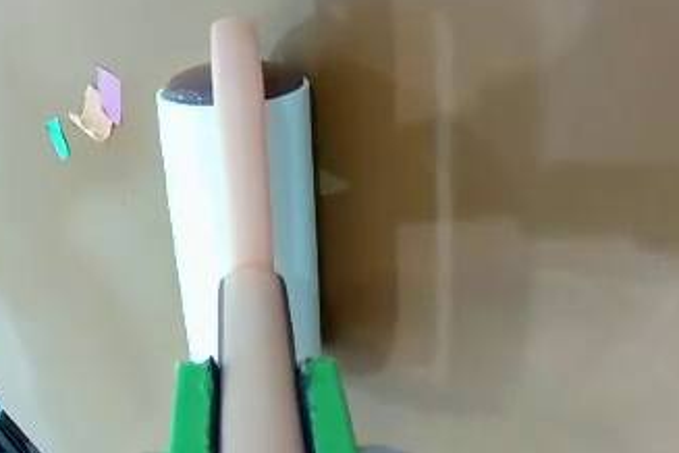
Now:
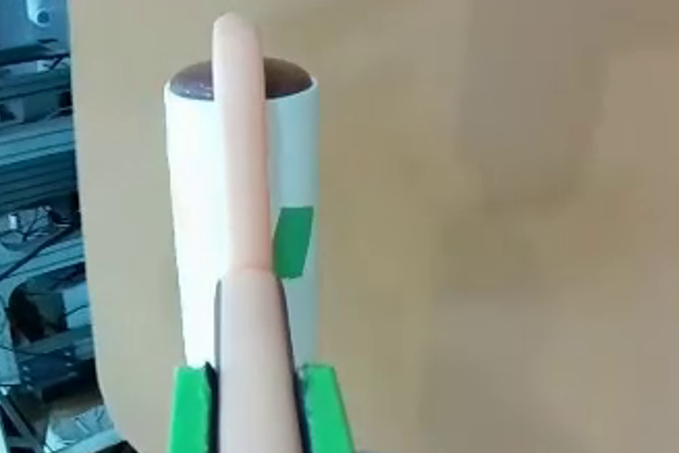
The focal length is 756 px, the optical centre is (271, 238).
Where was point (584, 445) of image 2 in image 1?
[162, 310]
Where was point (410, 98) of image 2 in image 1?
[29, 54]
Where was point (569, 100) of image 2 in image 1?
[82, 23]
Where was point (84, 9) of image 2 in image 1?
out of view
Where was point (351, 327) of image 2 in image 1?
[50, 250]
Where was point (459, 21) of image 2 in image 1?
out of view
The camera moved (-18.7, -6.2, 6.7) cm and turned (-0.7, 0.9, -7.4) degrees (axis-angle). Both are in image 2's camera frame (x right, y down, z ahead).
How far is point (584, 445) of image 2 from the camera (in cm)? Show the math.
In image 1: (162, 310)
Lens distortion: too large to triangulate
Depth ≈ 28.1 cm
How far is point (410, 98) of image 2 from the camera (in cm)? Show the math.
In image 1: (29, 54)
Lens distortion: too large to triangulate
Depth ≈ 32.5 cm
